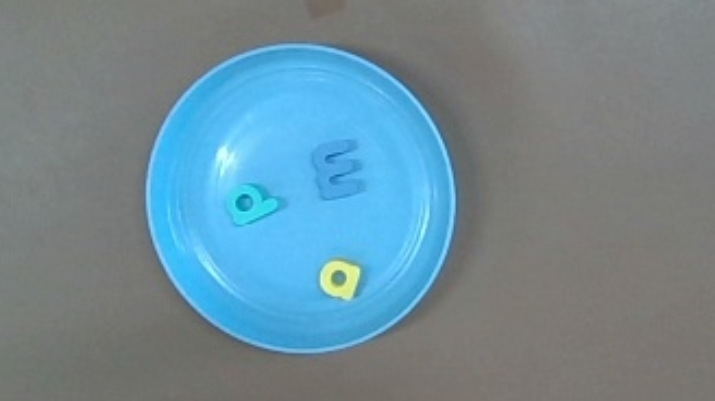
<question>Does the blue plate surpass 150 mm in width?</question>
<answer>Yes.</answer>
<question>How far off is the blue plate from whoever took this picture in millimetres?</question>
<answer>Its depth is about 555 mm.</answer>
